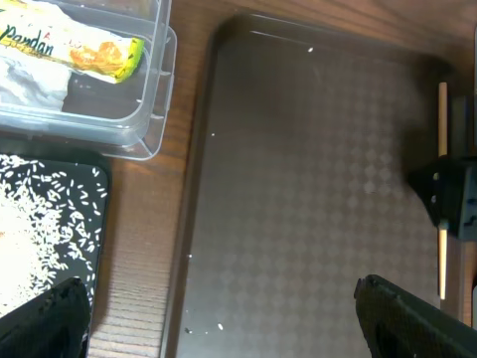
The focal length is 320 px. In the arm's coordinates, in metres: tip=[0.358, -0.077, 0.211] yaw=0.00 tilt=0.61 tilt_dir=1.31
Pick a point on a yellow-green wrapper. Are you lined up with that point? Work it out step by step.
Yellow-green wrapper: pixel (26, 25)
Spot straight below the gripper: (178, 245)
Offset right in the picture ≈ -0.142 m
Offset up in the picture ≈ 0.195 m
Picture right, in the arm's axes = (cos(yaw), sin(yaw)) = (cos(0.00), sin(0.00)) = (1.000, 0.000)
Picture up, in the arm's axes = (-sin(yaw), cos(yaw)) = (0.000, 1.000)
Move = offset right × picture right + offset up × picture up = -0.142 × (1.000, 0.000) + 0.195 × (0.000, 1.000) = (-0.142, 0.195) m
New position = tip + move = (0.358, -0.077) + (-0.142, 0.195) = (0.216, 0.118) m
Length of the move = √((-0.142)² + 0.195²) = 0.241 m
Lined up (within 0.02 m)? 0.241 ≥ 0.02, so no
